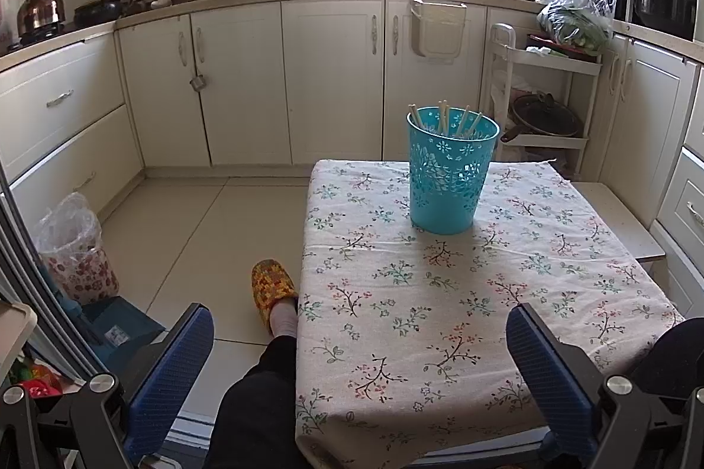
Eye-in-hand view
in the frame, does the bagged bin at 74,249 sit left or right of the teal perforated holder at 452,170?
left
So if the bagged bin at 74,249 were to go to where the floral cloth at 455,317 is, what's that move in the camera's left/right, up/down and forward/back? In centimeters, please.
right by 88.5, down by 0.7 and back by 37.2
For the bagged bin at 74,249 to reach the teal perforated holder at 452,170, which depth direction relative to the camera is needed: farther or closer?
closer
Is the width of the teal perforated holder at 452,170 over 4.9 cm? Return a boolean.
True
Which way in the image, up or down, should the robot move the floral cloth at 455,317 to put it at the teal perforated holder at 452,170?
up
